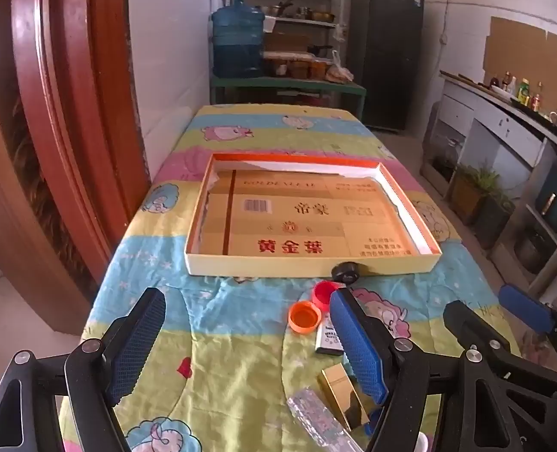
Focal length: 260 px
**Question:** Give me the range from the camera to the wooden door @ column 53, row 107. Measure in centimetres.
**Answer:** 20.6

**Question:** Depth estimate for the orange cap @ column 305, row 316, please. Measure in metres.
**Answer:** 0.241

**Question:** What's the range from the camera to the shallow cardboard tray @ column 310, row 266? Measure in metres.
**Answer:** 0.266

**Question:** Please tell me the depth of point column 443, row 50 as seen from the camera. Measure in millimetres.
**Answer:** 1615

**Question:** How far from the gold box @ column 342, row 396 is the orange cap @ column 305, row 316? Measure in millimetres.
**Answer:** 88

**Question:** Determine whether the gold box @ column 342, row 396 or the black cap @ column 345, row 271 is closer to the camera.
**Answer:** gold box

